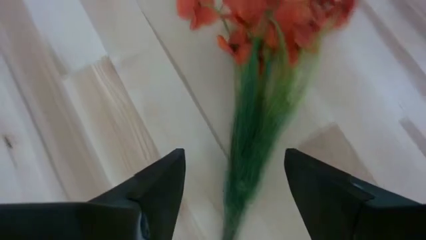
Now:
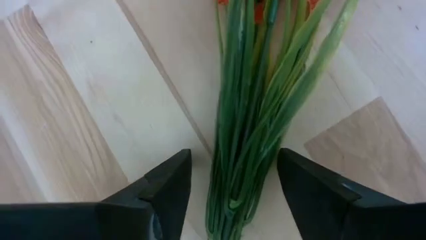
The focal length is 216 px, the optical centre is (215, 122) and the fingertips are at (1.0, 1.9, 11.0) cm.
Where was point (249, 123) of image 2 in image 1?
[256, 138]
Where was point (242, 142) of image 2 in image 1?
[251, 150]
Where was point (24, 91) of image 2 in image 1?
[101, 111]
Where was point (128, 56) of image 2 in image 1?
[171, 91]
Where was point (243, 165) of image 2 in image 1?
[250, 164]
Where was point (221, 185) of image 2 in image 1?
[235, 176]
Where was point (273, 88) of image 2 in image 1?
[270, 116]
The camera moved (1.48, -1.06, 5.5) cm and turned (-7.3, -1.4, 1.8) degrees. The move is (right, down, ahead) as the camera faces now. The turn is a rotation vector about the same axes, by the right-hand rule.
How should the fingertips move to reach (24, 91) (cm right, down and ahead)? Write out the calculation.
In image 1: (101, 111)
Lens distortion: small
Corrected for the turn = (101, 111) rotated by (7.3, 1.4, -1.8) degrees = (105, 87)
Shift in x = 105 - 24 = 81 px
Pixels from centre = 105 - 215 = -110 px
Depth = (focal length * move right - pixels from centre * move ahead) / shift = (216 * 1.48 - (-110) * 5.5) / 81 = (319.68 - (-605)) / 81 = 924.68 / 81 = 11.4 cm
Right of the camera = (x - centre x) * depth / focal length = (24 - 215) * 11.4 / 216 = -10.1 cm
Down from the camera = (y - centre y) * depth / focal length = (91 - 122) * 11.4 / 216 = -1.6 cm
Offset = (right, down, depth) - fingertips = (-10.1, -1.6, 11.4) - (1.0, 1.9, 11.0) = (-11.1, -3.5, 0.4) cm
Between the fingers? no
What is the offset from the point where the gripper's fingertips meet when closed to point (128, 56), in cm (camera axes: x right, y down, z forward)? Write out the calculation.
In image 1: (171, 91)
Lens distortion: small
Corrected for the turn = (171, 91) rotated by (7.3, 1.4, -1.8) degrees = (174, 64)
Shift in x = 174 - 128 = 46 px
Pixels from centre = 174 - 215 = -41 px
Depth = (focal length * move right - pixels from centre * move ahead) / shift = (216 * 1.48 - (-41) * 5.5) / 46 = (319.68 - (-225.5)) / 46 = 545.18 / 46 = 11.9 cm
Right of the camera = (x - centre x) * depth / focal length = (128 - 215) * 11.9 / 216 = -4.8 cm
Down from the camera = (y - centre y) * depth / focal length = (56 - 122) * 11.9 / 216 = -3.6 cm
Offset = (right, down, depth) - fingertips = (-4.8, -3.6, 11.9) - (1.0, 1.9, 11.0) = (-5.8, -5.5, 0.9) cm
Between the fingers? no
